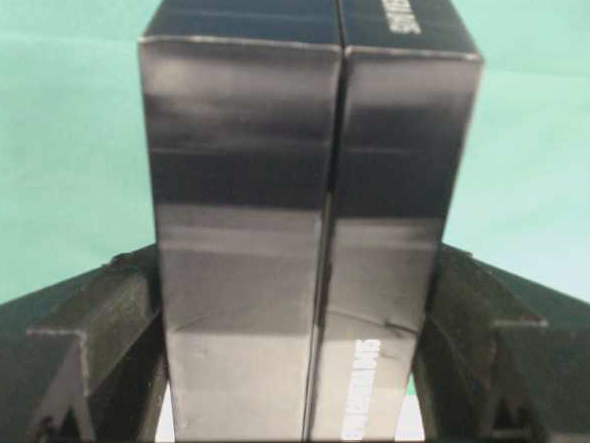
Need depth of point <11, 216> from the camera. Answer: Approx. 41.4 cm
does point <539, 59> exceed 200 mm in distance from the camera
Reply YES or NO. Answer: YES
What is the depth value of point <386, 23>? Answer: Approx. 10.4 cm
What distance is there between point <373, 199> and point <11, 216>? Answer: Approx. 36.1 cm
